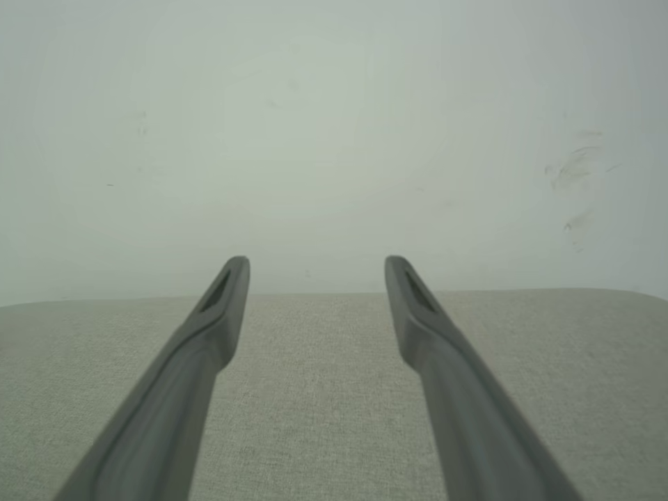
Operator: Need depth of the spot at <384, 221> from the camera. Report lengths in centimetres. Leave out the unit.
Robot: 62.4
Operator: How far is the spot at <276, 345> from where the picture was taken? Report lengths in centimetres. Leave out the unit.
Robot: 36.8
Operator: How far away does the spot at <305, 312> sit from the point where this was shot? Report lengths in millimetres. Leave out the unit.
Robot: 432
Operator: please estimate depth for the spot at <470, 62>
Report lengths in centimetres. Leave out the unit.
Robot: 51.5
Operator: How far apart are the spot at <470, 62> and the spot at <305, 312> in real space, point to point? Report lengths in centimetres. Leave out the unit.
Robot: 44.5
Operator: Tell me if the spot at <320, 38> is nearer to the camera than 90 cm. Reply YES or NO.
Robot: YES
